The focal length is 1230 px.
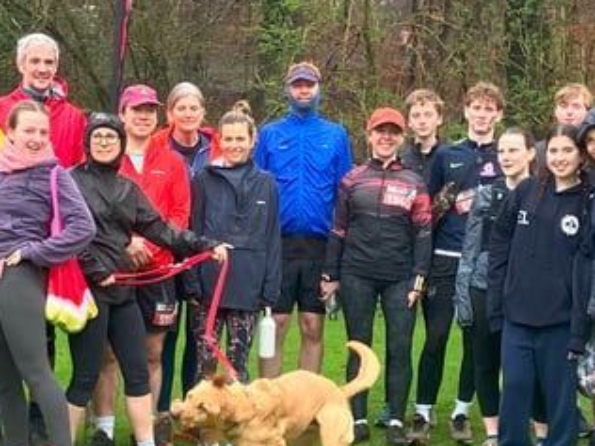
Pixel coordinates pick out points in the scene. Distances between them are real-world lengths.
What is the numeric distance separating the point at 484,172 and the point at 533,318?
4.02 ft

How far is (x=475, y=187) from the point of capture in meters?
7.29

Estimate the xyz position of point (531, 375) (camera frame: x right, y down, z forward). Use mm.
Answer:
(1158, 759, 6379)

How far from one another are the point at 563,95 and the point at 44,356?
344 cm

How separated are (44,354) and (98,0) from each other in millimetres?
9008

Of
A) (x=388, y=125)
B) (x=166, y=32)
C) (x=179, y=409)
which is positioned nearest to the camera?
(x=179, y=409)

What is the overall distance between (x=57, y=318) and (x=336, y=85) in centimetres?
835

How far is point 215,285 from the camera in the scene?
6.85 meters

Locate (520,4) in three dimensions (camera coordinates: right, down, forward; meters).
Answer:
(2.62, -2.59, 14.97)

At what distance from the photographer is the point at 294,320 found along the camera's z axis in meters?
12.8

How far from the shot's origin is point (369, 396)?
8639 millimetres

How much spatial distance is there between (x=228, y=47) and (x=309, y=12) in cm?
290

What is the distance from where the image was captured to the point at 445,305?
7.34m

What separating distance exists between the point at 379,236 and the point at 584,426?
1809 millimetres

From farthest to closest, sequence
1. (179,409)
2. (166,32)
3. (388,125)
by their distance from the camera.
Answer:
(166,32), (388,125), (179,409)

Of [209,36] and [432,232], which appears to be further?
[209,36]

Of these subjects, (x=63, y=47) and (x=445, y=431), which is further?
(x=63, y=47)

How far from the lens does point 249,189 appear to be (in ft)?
22.4

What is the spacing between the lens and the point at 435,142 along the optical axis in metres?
7.65

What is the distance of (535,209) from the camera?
6.37 m

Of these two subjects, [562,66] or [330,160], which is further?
[562,66]

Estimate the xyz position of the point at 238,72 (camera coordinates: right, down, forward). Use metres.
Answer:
(-0.80, -2.04, 16.70)

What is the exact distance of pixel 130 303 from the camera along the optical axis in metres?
6.31
